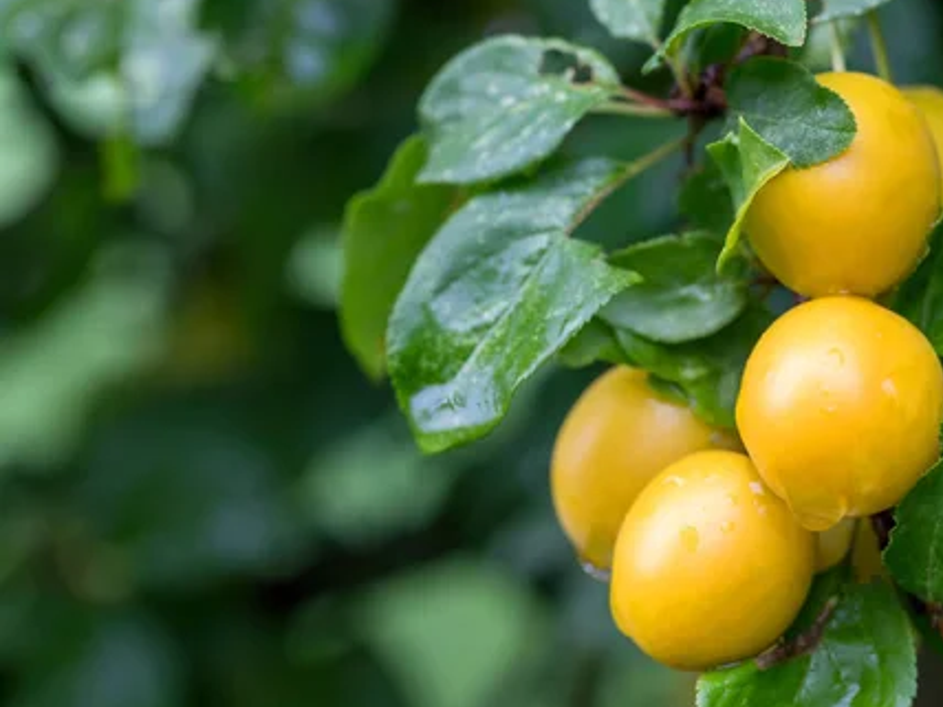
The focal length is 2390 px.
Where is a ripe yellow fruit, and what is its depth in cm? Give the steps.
Location: (840, 408)
Endpoints: (829, 527), (851, 298)
Size in the image = √((851 - 829)² + (527 - 298)²) = 230 px
Real size ≈ 3.1 cm
Depth = focal length · real size / size in the image = 2390 · 3.1 / 230 = 32.2 cm
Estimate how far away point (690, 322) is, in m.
0.358
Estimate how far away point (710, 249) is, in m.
0.364
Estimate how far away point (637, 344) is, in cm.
36.0
